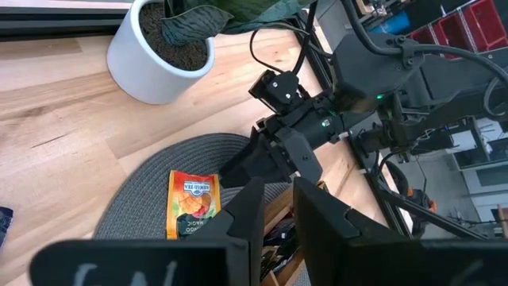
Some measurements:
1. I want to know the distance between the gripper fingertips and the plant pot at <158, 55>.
approx 200 millimeters
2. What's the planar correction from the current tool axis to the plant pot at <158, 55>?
104 millimeters to the left, then 53 millimeters up
